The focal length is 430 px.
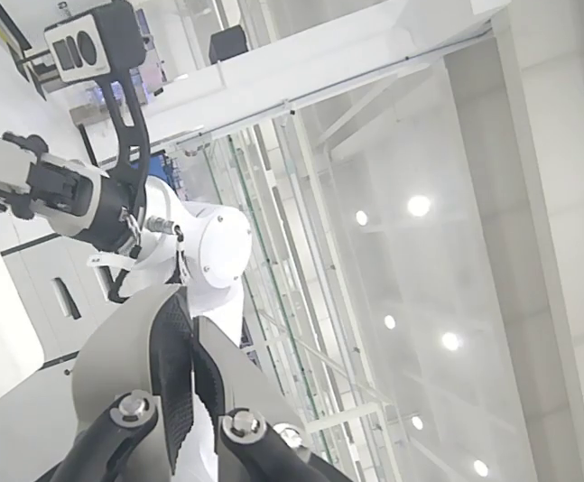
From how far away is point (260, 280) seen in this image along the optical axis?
4937 mm

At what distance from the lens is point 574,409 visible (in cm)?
269.8

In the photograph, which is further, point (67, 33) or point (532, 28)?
point (532, 28)

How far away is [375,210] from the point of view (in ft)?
13.366

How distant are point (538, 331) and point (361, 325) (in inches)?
74.12

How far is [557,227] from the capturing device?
2.544 meters

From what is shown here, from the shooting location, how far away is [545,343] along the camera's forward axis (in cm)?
298.1

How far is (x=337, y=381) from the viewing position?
4.775 metres

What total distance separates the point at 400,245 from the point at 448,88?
1.250 meters

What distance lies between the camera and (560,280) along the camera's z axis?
256.1cm

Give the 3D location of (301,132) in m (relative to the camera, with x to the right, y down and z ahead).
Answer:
(0.065, -1.114, 4.739)

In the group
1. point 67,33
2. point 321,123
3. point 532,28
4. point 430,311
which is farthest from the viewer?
point 321,123

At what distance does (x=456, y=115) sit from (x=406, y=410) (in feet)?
9.061

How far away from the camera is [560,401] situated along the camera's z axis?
116.55 inches

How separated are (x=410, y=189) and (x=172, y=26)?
2882mm

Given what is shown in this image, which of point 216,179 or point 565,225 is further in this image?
point 216,179

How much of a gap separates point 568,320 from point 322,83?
1.912 metres

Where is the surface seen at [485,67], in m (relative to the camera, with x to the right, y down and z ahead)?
(1.071, -0.979, 2.945)

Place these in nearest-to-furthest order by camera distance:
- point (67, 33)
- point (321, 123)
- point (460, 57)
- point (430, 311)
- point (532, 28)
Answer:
point (67, 33) → point (532, 28) → point (460, 57) → point (430, 311) → point (321, 123)

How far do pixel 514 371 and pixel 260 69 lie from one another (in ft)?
8.681

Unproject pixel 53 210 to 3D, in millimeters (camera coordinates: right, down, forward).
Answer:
(-154, -23, 248)

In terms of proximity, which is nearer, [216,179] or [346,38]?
[346,38]

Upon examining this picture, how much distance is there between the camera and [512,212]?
298.8 centimetres
